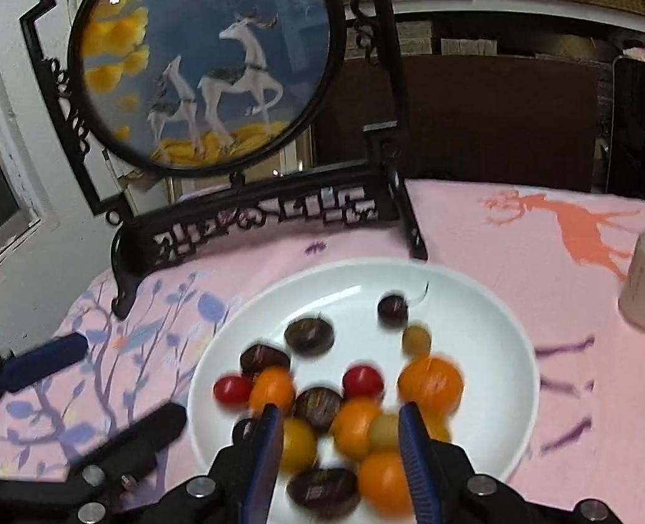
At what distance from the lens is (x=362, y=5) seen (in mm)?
337

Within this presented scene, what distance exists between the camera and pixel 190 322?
0.390 metres

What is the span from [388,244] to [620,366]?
283mm

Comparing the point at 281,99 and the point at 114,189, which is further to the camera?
the point at 114,189

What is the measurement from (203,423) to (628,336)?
36.2 centimetres

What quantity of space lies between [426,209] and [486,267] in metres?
0.139

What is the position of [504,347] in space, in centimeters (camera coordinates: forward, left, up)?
(25.8, -13.6, -6.1)

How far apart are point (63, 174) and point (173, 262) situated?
0.965 metres

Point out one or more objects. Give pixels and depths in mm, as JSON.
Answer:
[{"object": "black carved stand", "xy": [206, 53], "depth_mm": 350}, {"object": "white plate", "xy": [480, 334], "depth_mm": 281}, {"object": "small tan longan", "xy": [416, 339], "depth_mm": 284}, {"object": "dark cherry", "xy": [391, 309], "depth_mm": 311}, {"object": "dark round fruit", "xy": [310, 335], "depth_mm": 305}]

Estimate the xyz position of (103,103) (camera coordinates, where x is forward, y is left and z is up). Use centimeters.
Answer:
(36.1, 24.8, 18.9)

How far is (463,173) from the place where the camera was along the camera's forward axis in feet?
3.404

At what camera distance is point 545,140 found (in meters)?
0.873

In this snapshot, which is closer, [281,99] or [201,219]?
[281,99]

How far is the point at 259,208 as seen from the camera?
0.457 metres

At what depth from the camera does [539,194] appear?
0.468 m

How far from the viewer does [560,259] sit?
0.358 metres

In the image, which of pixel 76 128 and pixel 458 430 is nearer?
pixel 458 430

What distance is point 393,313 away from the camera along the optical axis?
0.310 metres
